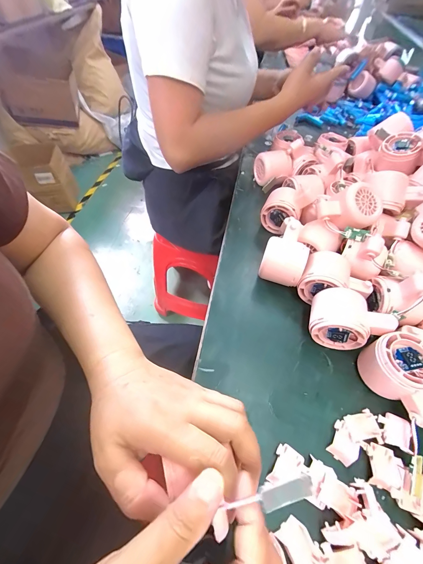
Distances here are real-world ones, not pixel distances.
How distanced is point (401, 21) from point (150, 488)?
8.472ft

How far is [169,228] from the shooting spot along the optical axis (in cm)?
69.9

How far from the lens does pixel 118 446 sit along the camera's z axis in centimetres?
17.7

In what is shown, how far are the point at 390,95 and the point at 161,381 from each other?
913mm

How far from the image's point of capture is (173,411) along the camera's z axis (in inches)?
7.40

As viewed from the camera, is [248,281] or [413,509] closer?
[413,509]

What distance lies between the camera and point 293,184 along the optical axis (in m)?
0.41

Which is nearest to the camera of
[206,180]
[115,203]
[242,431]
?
[242,431]

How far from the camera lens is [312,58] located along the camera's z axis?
43.3 centimetres

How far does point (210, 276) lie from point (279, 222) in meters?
0.48

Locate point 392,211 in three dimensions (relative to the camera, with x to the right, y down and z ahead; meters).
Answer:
(0.255, -0.099, 0.357)

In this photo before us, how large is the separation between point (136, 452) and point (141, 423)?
2.5 cm

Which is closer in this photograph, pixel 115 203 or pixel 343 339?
pixel 343 339

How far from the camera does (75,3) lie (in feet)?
5.61

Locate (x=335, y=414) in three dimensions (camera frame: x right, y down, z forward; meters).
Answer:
(0.126, 0.135, 0.257)

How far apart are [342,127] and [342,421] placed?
0.71 metres

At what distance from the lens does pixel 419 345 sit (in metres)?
0.26

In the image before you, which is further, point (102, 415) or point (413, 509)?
point (413, 509)

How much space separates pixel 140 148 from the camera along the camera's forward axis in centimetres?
61.8

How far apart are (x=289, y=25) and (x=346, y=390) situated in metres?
1.06

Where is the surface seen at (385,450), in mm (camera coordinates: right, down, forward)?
(163, 159, 239)

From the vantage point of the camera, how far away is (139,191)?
1.66 metres

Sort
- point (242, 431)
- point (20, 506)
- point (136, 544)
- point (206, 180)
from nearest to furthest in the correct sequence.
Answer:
1. point (136, 544)
2. point (242, 431)
3. point (20, 506)
4. point (206, 180)
